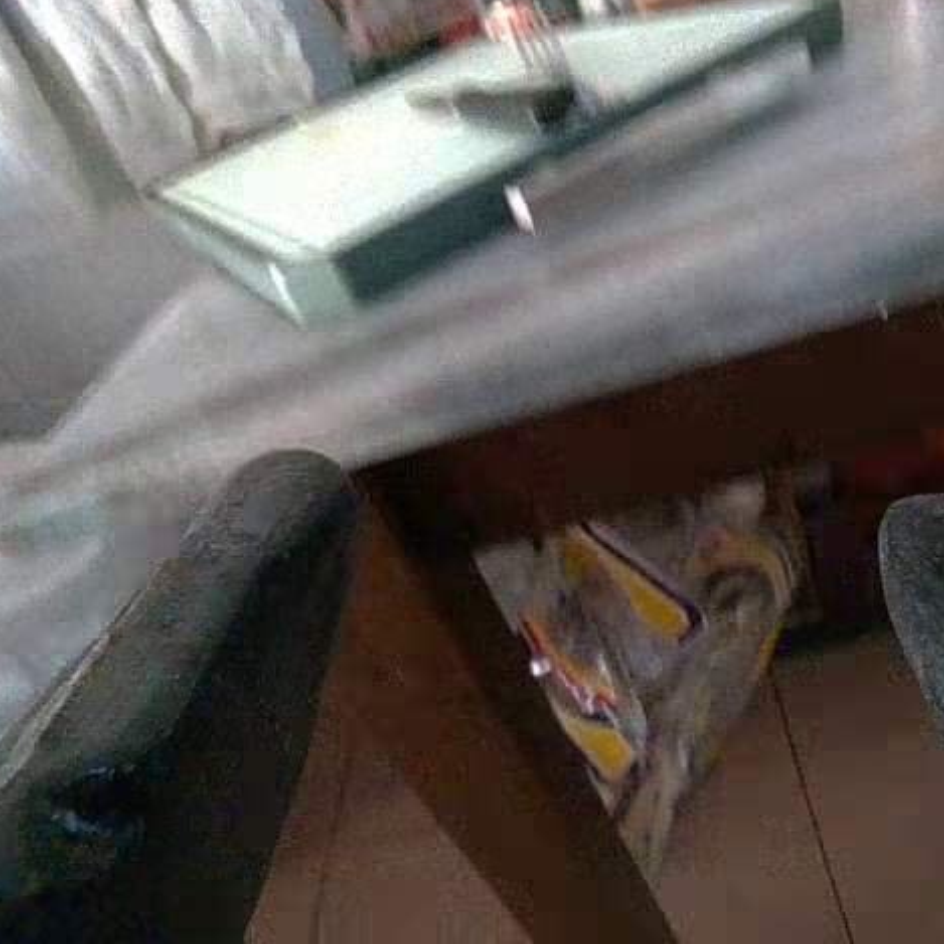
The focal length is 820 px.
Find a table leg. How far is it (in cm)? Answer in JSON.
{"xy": [441, 691], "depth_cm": 36.6}
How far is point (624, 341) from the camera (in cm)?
22.2
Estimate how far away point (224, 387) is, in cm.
26.4
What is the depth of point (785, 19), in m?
0.345
